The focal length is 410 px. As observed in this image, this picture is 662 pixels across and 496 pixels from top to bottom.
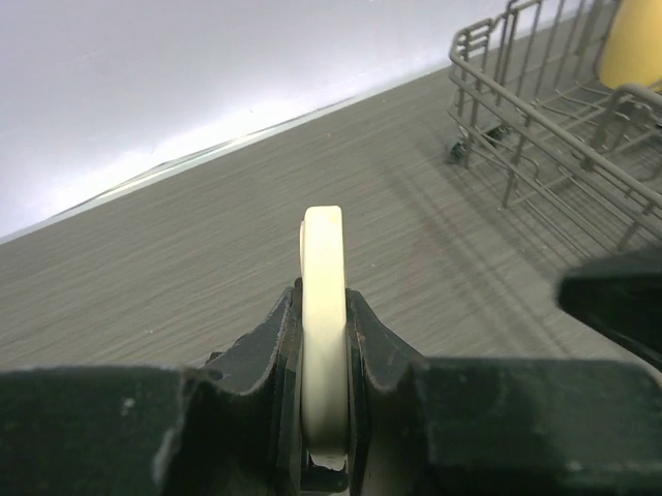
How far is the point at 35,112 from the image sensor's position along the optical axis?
0.48 meters

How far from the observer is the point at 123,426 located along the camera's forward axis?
0.03 metres

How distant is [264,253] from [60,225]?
294 mm

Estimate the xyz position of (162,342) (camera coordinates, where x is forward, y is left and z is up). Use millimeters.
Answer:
(408, 171, -93)

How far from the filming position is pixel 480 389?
3.3cm

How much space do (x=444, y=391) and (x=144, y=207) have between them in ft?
1.83

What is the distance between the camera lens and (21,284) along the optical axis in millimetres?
480

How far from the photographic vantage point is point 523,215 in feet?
1.42

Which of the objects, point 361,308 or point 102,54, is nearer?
point 361,308

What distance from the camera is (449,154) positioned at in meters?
0.48

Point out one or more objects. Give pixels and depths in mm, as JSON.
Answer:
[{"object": "phone", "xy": [322, 253], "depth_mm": 118}]

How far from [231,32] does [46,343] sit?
0.42 meters

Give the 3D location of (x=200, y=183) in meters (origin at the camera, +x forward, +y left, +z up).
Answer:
(0.538, 0.175, 0.089)

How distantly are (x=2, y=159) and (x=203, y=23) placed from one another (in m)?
0.30

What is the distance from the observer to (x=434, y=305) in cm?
38.8

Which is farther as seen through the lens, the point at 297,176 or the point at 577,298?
the point at 297,176

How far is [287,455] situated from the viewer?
0.228 feet

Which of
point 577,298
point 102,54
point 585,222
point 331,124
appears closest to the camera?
point 577,298
